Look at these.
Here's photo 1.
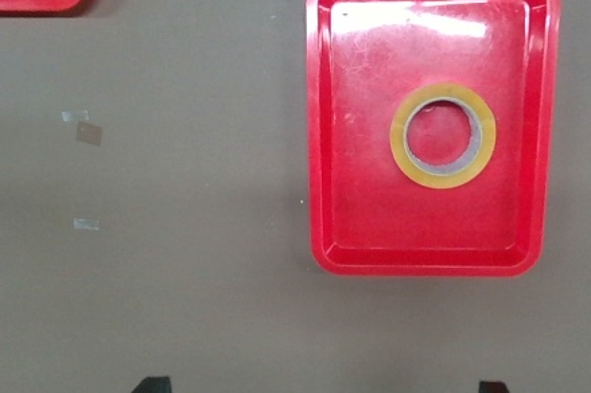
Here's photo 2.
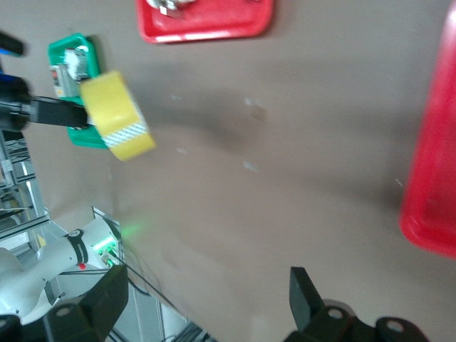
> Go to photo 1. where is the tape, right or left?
Right.
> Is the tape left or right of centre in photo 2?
Left.
